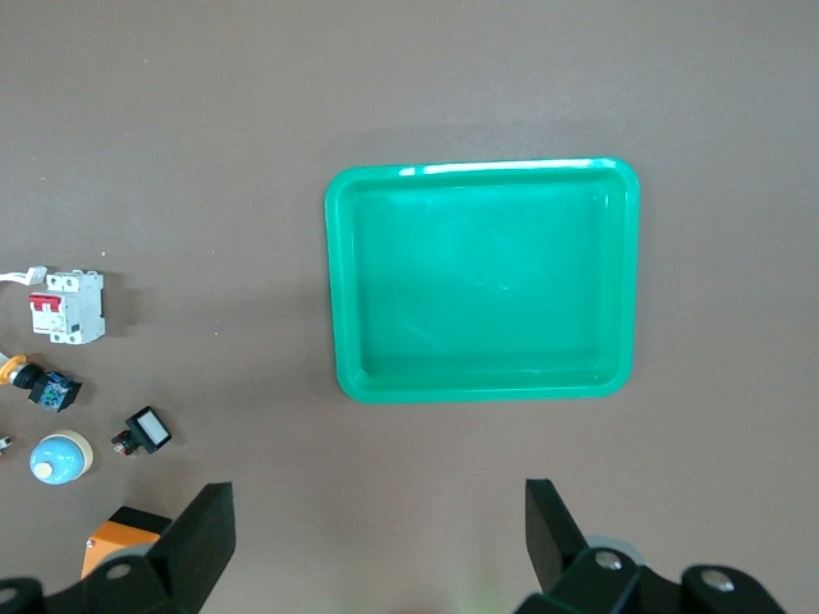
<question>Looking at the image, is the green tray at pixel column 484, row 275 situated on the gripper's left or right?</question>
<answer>right</answer>
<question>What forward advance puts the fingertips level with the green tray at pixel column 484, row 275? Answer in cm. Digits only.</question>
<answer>40.7</answer>
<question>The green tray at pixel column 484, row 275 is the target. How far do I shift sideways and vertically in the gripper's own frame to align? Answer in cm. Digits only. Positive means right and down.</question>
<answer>[9.6, -5.1]</answer>
